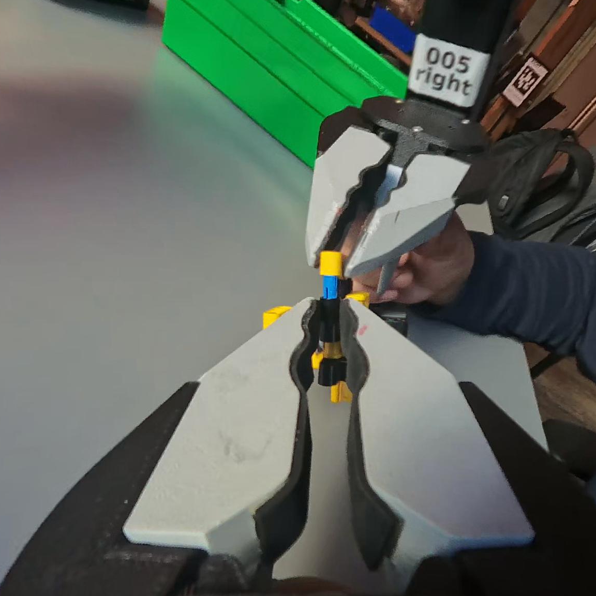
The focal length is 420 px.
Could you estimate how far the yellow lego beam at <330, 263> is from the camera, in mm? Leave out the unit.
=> 143
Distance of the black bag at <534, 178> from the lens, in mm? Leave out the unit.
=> 1072
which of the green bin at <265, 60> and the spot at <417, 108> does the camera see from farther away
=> green bin at <265, 60>
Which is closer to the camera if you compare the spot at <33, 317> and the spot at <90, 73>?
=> spot at <33, 317>
